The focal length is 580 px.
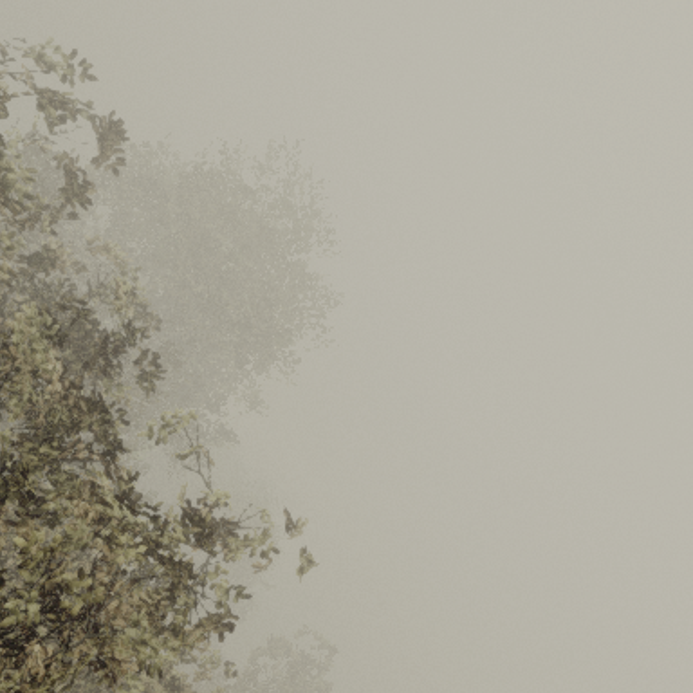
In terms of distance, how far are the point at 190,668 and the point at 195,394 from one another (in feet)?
104

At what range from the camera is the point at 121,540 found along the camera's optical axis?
557 centimetres

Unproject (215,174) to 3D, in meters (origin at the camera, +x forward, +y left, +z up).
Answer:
(20.08, 4.58, 5.71)

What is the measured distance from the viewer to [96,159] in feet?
28.3

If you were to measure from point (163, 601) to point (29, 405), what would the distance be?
9.62ft

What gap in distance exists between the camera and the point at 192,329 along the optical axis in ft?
65.6

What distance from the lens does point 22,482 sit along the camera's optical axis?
18.3ft

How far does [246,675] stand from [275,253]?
1951cm

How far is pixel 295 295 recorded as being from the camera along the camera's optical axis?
23468mm

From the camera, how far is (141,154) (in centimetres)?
2364

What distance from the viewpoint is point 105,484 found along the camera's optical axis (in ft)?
19.7

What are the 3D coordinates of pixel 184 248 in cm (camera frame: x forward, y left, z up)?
(2013, 572, 329)

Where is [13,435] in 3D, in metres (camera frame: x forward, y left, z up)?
(9.12, 5.56, -1.50)

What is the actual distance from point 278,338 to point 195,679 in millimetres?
12030
